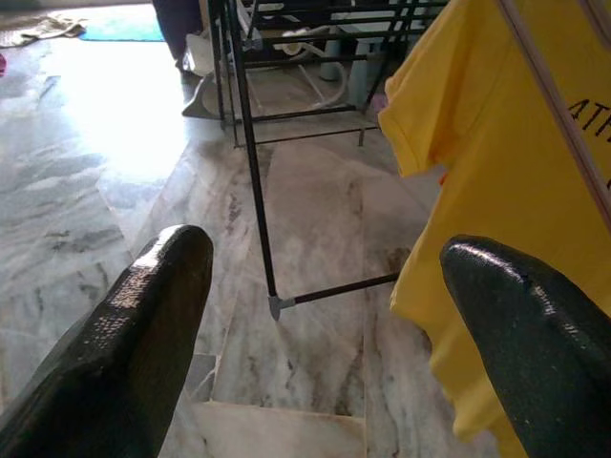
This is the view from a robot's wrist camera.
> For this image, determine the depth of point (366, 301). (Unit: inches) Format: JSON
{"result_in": 37.4}
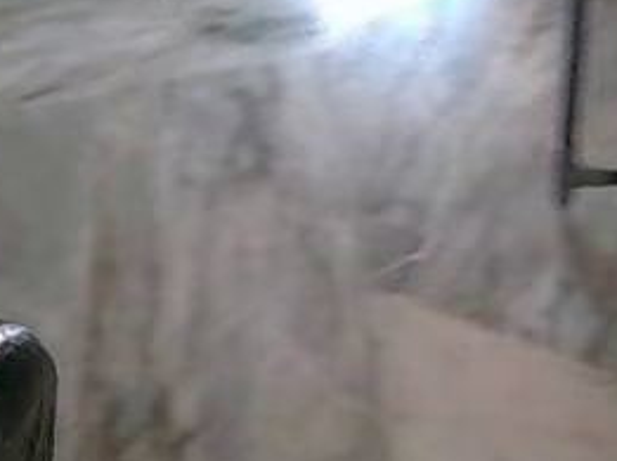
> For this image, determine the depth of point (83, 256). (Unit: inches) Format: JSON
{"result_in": 44.9}
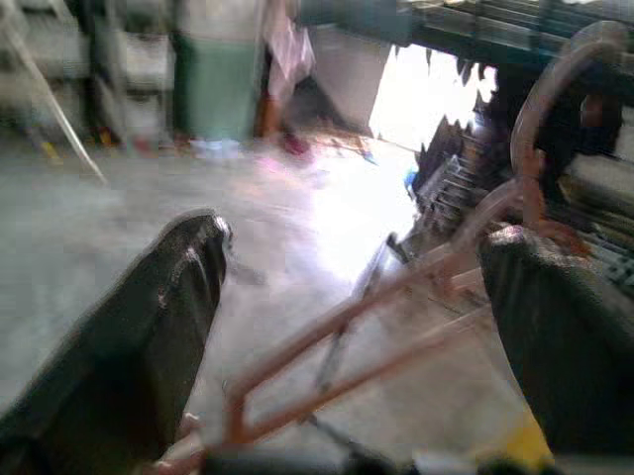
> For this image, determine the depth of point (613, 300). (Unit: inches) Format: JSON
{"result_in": 2.6}
